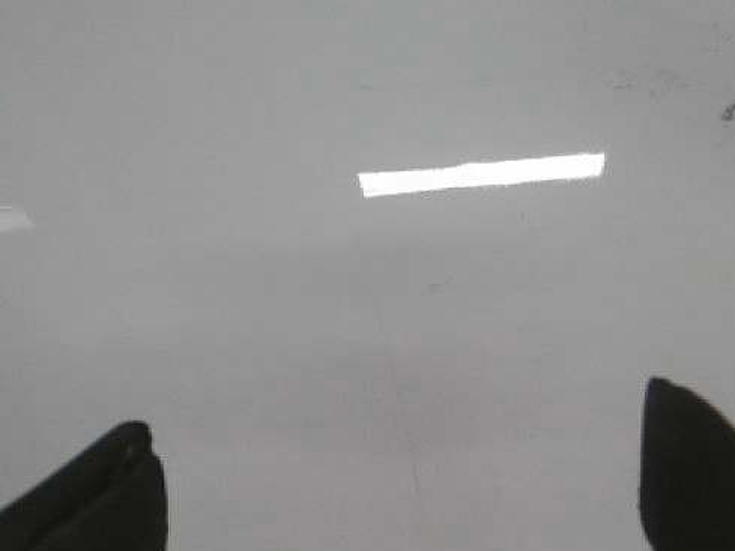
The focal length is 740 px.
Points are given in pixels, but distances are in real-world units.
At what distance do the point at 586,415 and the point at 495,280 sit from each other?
3.18 inches

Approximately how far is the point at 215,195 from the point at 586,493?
237 millimetres

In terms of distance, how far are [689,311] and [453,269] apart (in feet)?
0.381

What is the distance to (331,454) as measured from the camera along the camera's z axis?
376mm

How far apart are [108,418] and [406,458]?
6.02 inches

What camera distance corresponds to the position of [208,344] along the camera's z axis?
377mm

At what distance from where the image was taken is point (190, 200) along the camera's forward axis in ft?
1.227

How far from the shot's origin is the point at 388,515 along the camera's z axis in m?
0.376

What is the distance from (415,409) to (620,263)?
4.86 inches

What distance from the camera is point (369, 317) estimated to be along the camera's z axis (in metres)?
0.369

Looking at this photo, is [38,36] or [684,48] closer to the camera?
[684,48]

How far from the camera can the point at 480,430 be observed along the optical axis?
0.369 metres

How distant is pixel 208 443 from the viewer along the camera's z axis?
1.251ft

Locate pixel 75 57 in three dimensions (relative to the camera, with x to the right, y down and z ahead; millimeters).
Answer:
(-145, -109, 376)

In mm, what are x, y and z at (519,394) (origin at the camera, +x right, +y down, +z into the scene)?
(75, 59, 366)

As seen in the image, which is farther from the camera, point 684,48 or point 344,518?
point 344,518

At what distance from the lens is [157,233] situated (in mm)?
376

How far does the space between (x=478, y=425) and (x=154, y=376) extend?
166 mm

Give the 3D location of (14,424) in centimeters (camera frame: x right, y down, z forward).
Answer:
(-18.1, 7.6, 39.1)

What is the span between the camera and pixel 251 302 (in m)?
0.374
